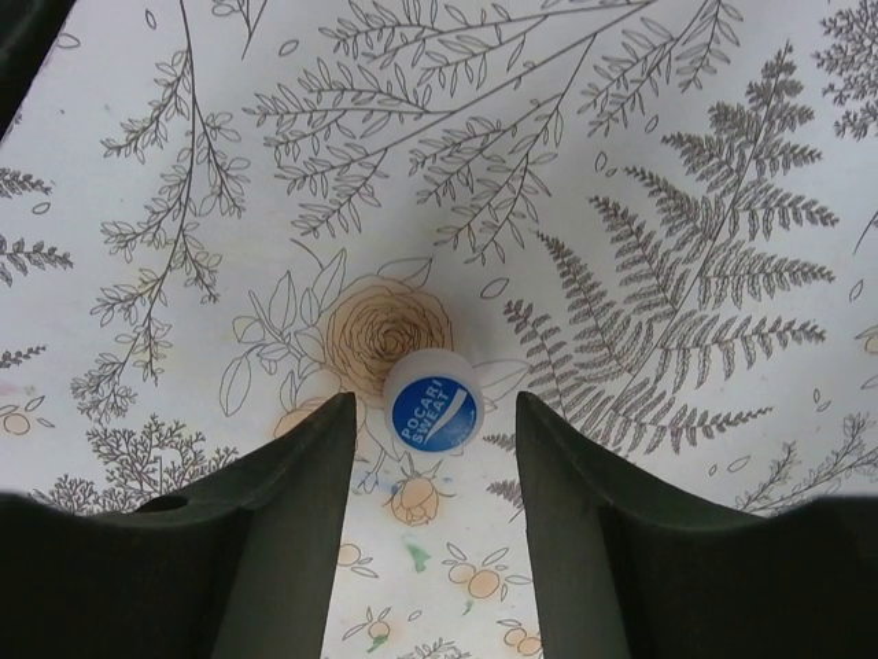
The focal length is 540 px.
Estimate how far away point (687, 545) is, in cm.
4.7
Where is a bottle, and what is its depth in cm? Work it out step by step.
Position in the image: (434, 405)
Edges: (433, 349), (433, 452)
Span in the image = 452 - 349 = 103 px
Physical span ~ 3.0 cm
Distance from the camera = focal length * physical span / span in the image = 540 * 3.0 / 103 = 15.7 cm
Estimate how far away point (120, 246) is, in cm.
14.9
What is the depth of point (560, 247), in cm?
15.8
